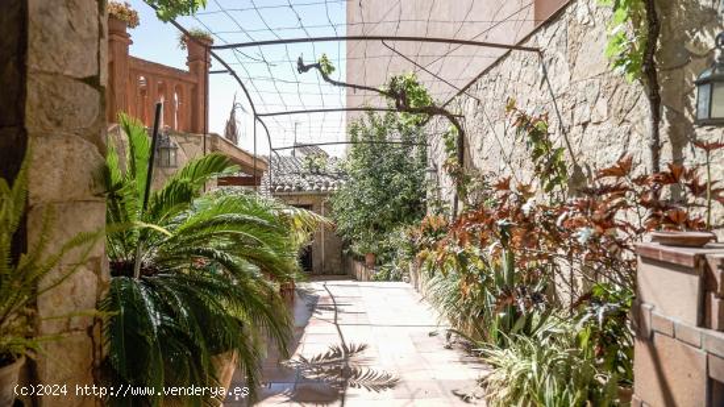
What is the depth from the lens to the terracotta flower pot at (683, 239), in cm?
175.3
